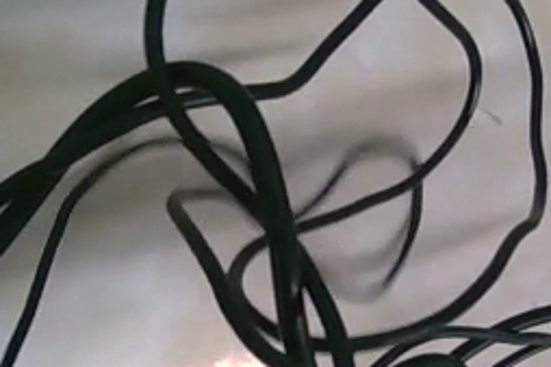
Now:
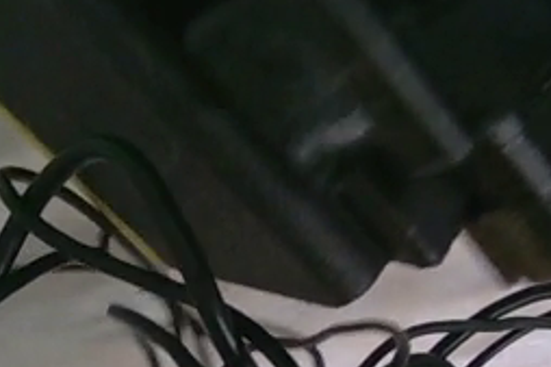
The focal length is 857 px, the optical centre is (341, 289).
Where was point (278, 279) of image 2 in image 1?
moved
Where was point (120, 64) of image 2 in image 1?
moved
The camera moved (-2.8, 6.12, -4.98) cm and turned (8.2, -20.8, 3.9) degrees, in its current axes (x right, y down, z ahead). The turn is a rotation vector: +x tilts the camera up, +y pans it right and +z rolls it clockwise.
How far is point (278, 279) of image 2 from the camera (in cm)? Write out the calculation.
Same point in image 1: it moved, so can't triangulate
Estimated depth ≈ 10.5 cm
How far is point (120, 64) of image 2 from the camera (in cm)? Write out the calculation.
Same point in image 1: it moved, so can't triangulate
Estimated depth ≈ 8.6 cm
